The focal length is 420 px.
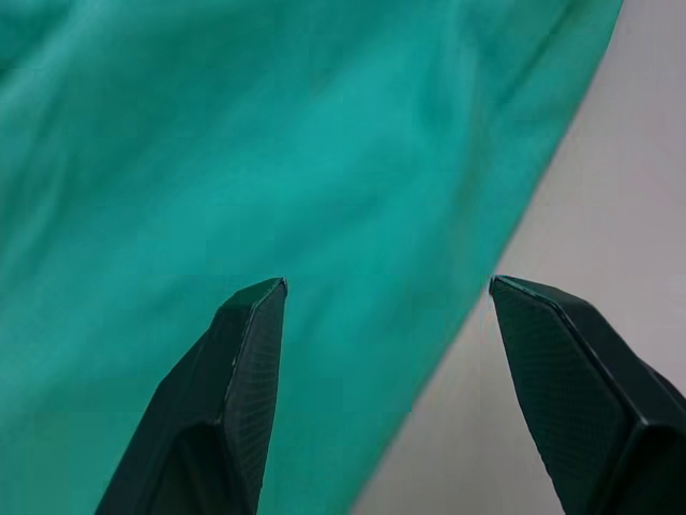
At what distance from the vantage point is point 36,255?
13.3 centimetres

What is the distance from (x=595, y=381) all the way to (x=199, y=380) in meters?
0.058

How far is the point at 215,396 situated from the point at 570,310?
0.060 metres

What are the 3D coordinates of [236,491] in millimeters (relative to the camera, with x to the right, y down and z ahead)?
(-16, 35, 63)

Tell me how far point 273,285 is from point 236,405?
0.108 feet

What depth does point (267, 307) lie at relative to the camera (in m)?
0.081

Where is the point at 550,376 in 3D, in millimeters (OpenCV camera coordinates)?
(36, 21, 73)

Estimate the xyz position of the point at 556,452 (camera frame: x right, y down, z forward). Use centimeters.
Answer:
(3.7, 3.4, 7.3)

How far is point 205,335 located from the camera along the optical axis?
0.236ft

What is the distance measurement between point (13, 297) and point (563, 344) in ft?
0.501

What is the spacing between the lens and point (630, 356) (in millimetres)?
65

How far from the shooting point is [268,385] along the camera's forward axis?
79 mm

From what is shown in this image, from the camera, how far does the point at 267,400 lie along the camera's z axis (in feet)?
0.256

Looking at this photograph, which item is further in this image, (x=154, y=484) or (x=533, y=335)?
(x=533, y=335)

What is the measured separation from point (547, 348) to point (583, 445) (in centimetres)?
1.6

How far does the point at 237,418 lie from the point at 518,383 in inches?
2.24

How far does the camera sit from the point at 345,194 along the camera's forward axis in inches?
5.62

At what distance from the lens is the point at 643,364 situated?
6.4 cm

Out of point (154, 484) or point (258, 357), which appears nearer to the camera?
point (154, 484)

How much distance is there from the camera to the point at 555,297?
0.078 m
